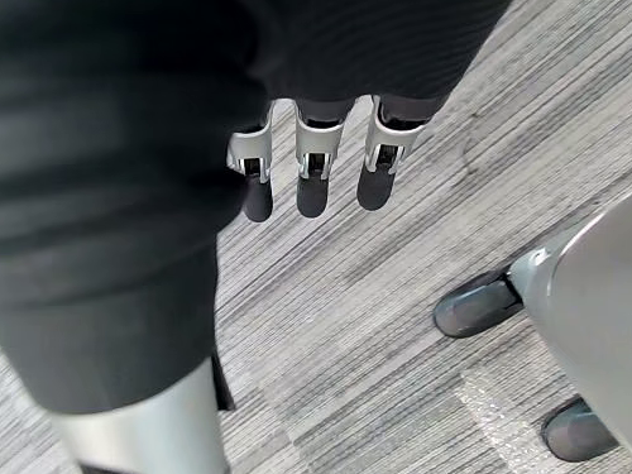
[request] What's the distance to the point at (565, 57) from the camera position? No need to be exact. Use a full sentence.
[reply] The point at (565, 57) lies at roughly 56 cm from the camera.
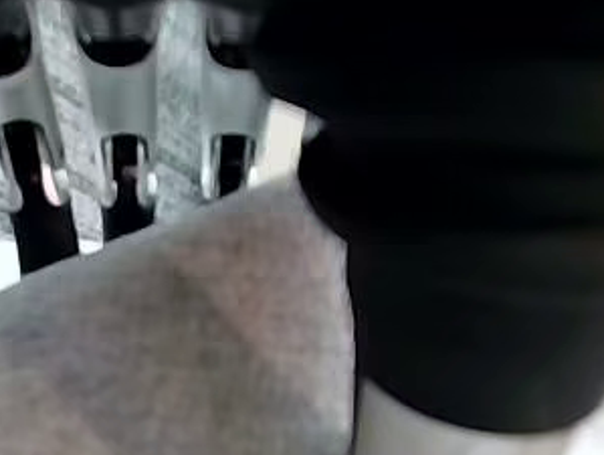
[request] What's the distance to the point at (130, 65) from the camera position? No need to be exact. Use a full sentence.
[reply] The point at (130, 65) lies at roughly 14 cm from the camera.
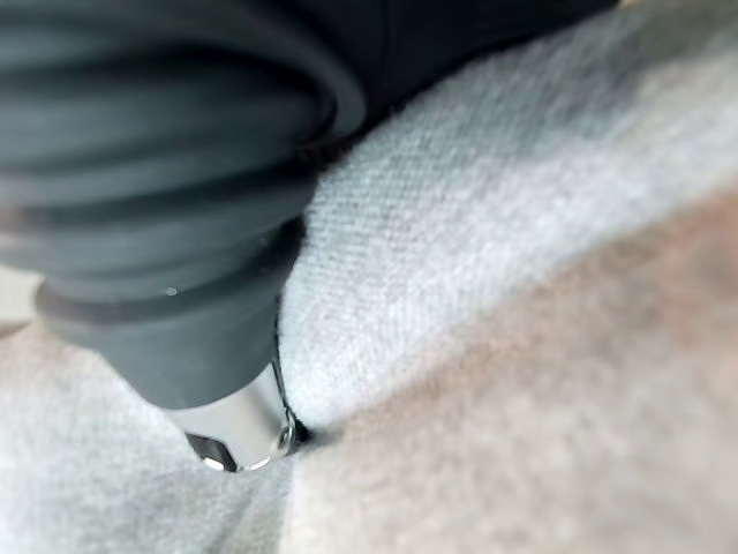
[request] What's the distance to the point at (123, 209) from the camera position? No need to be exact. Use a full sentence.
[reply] The point at (123, 209) lies at roughly 9 cm from the camera.
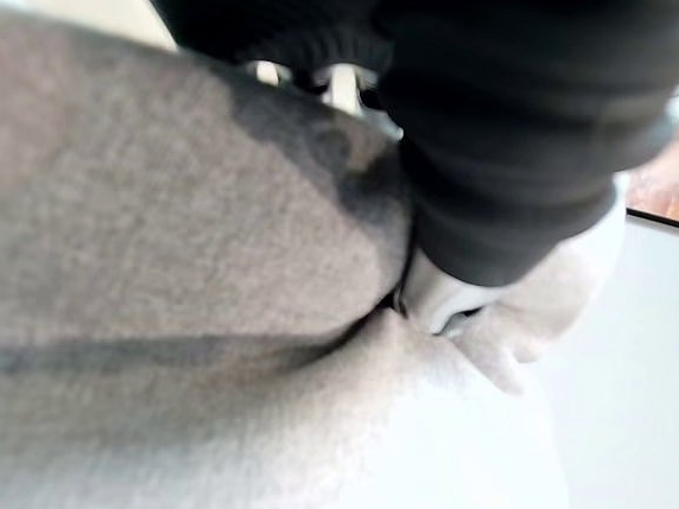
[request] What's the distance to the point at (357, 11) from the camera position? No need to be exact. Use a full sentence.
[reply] The point at (357, 11) lies at roughly 6 cm from the camera.
